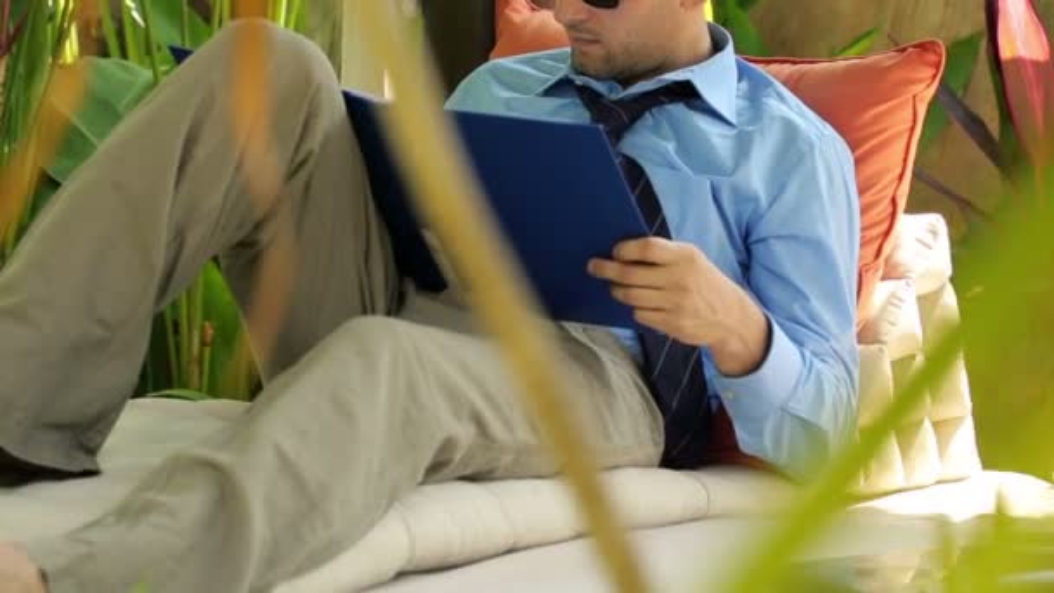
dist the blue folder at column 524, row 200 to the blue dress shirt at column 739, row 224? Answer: Estimated: 51 centimetres.
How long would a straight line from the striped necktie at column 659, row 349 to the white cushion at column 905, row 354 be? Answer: Somewhere around 32 centimetres.
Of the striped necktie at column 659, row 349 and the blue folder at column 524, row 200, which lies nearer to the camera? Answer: The blue folder is the nearer one.
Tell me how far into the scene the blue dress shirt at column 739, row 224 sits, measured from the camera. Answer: Maybe 289 centimetres.
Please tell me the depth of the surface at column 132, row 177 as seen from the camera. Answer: Roughly 259 centimetres.
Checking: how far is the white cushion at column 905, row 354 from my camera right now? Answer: About 295 centimetres from the camera.
